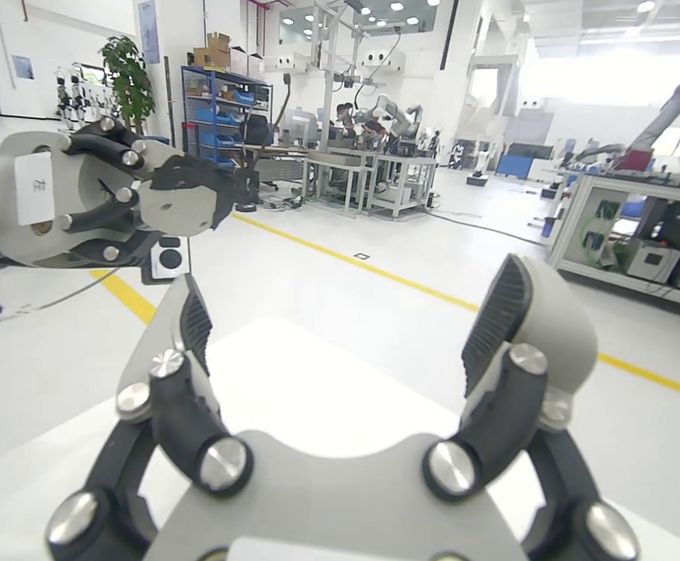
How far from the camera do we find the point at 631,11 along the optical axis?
4.497 m

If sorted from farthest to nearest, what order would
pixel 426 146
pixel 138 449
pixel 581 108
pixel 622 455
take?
pixel 581 108 → pixel 426 146 → pixel 622 455 → pixel 138 449

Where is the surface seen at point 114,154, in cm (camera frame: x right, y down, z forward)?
(-11.8, -6.6, 15.0)

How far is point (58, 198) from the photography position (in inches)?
5.89

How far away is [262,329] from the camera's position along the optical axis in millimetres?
559

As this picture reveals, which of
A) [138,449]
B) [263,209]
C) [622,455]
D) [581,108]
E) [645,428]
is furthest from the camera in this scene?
[581,108]

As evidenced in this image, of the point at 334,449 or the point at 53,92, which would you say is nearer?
the point at 334,449

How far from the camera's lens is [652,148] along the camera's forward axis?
7.745 feet

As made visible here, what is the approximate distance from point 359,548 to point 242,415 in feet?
1.275

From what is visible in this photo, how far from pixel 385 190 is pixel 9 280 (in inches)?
144.00

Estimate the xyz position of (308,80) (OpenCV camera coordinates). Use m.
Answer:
(-0.579, -3.716, 5.199)

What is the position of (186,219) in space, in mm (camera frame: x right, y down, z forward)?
(-84, -34, 160)

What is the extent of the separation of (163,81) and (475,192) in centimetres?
539.0

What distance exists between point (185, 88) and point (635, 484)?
5697 mm

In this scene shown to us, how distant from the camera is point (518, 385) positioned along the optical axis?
6.9 cm

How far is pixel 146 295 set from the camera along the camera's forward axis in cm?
174.6

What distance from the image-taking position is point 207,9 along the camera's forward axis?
384.5 cm

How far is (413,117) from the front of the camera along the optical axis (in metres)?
3.859

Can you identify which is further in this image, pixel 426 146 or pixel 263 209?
pixel 426 146

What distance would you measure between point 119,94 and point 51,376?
4897mm

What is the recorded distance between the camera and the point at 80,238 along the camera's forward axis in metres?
0.154

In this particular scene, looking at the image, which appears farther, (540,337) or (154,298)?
(154,298)

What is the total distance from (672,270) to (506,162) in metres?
4.114
